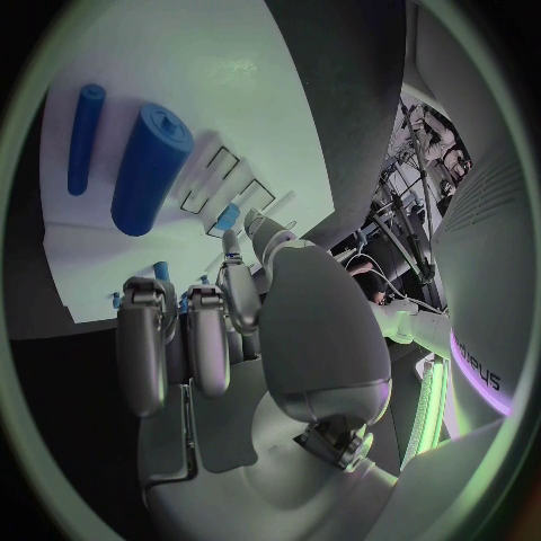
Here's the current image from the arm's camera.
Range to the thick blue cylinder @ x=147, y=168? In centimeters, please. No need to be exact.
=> 5 centimeters.
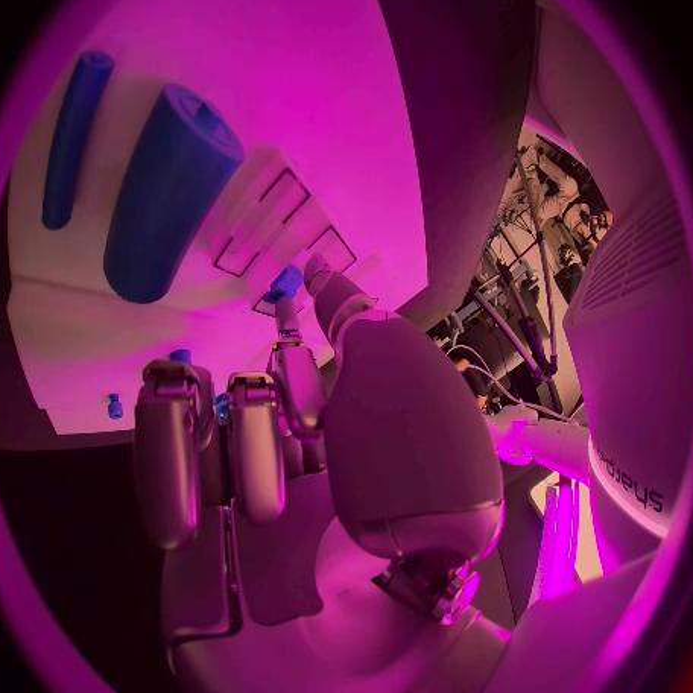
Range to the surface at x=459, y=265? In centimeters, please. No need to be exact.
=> 31 centimeters.
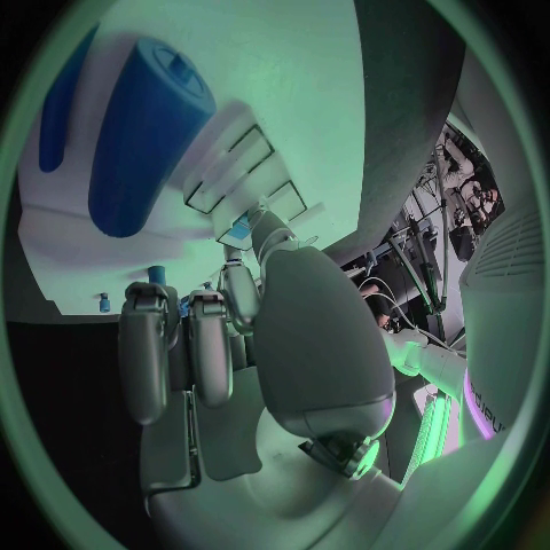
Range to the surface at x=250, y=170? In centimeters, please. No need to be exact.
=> 8 centimeters.
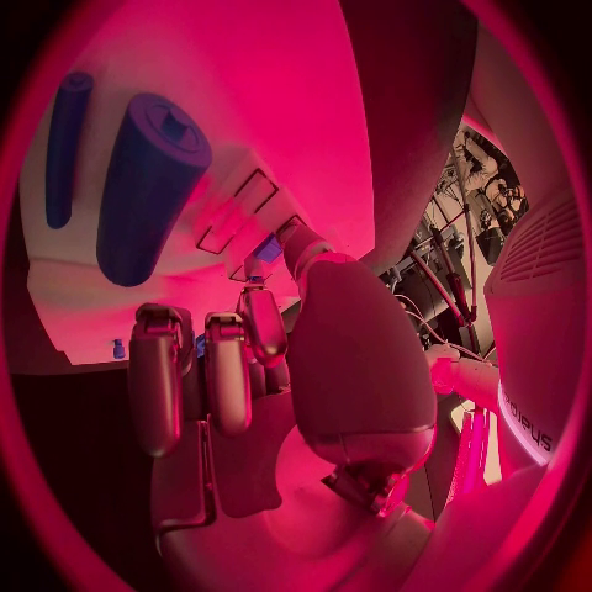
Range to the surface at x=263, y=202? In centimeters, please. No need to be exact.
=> 9 centimeters.
